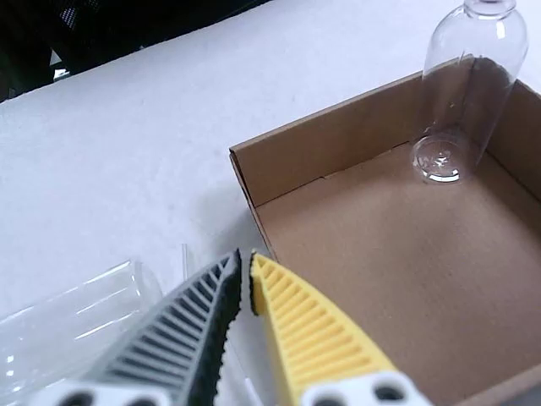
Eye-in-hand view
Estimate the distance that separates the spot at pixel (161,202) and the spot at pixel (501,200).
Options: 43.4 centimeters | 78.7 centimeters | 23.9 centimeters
23.9 centimeters

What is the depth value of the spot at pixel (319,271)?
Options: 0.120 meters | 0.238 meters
0.238 meters

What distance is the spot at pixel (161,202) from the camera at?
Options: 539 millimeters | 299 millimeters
299 millimeters

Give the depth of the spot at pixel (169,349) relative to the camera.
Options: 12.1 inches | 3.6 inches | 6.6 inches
3.6 inches

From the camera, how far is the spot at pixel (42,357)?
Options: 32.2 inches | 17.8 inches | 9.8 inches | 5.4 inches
9.8 inches

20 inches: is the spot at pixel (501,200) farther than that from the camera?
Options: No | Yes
No

